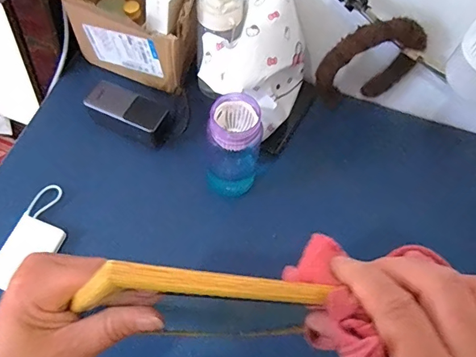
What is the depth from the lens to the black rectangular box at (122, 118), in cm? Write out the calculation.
Edges: (86, 96), (170, 132)
True size parallel to the image plane ≈ 14.4 cm
Apparent size = √((170 - 86)² + (132 - 96)²) = 91 px
Focal length ≈ 430 px
Distance = focal length · true size / apparent size = 430 · 14.4 / 91 = 68.0 cm
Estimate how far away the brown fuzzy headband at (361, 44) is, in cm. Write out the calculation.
Edges: (324, 99), (416, 22)
True size parallel to the image plane ≈ 17.5 cm
Apparent size = √((416 - 324)² + (99 - 22)²) = 120 px
Distance = focal length · true size / apparent size = 430 · 17.5 / 120 = 62.7 cm
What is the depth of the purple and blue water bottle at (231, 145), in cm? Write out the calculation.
Edges: (234, 93), (234, 197)
True size parallel to the image plane ≈ 14.4 cm
Apparent size = 197 - 93 = 104 px
Distance = focal length · true size / apparent size = 430 · 14.4 / 104 = 59.5 cm
